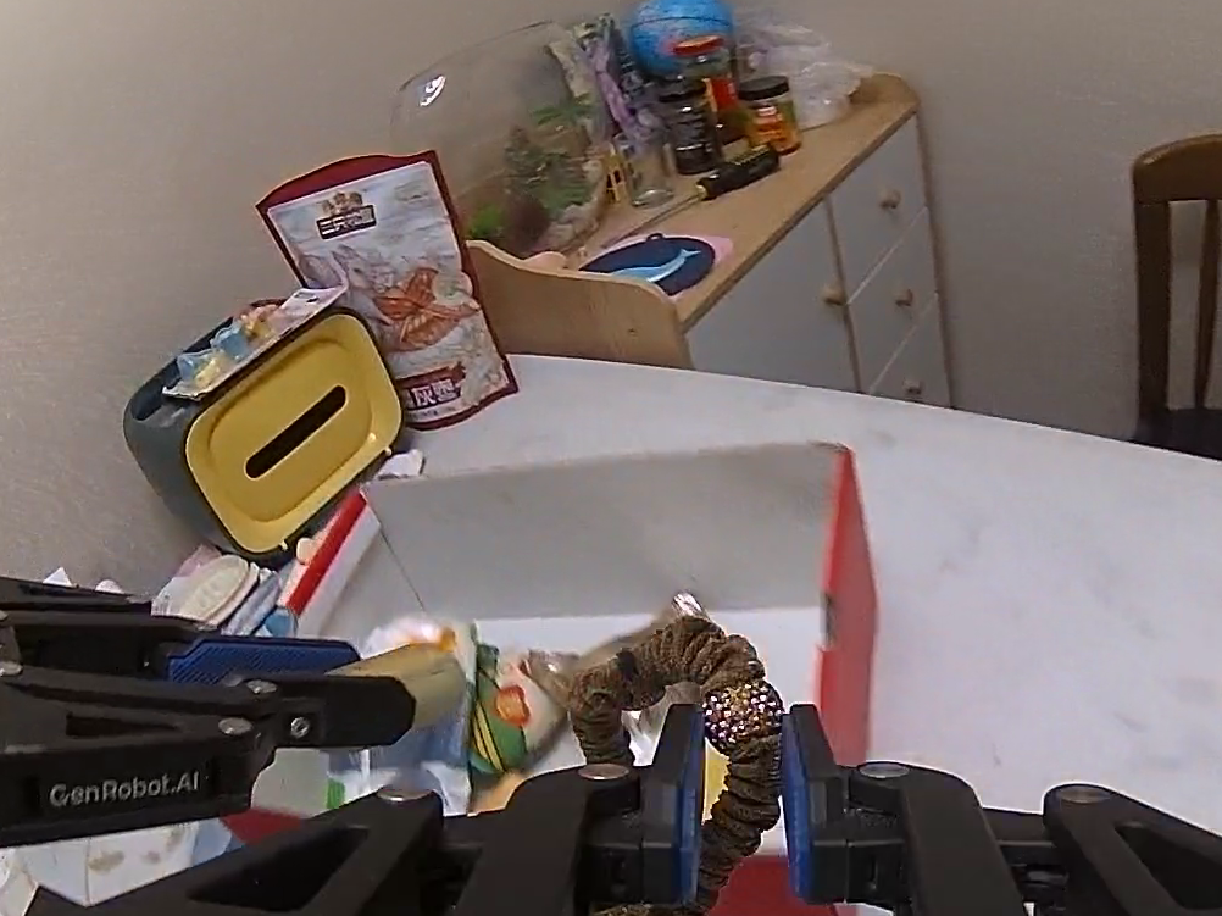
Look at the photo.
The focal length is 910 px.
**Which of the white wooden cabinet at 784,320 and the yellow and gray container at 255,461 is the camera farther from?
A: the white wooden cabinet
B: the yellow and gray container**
A

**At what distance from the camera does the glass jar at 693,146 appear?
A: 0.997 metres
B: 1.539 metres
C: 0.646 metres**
A

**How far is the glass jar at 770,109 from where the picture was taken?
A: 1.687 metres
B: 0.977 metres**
B

